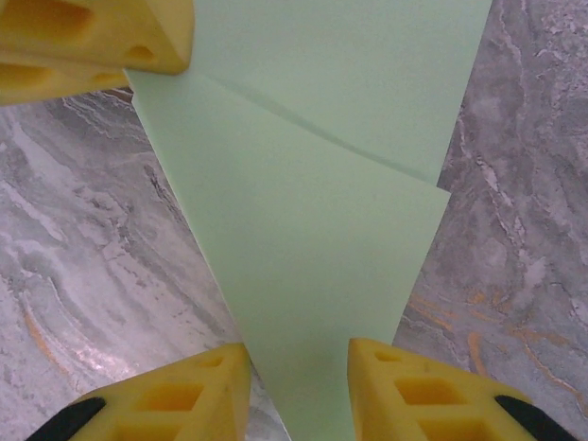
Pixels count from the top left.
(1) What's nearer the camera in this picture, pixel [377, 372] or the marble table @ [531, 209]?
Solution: Pixel [377, 372].
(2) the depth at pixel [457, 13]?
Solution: 11.5 cm.
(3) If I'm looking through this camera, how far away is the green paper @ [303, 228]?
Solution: 10.6 cm.
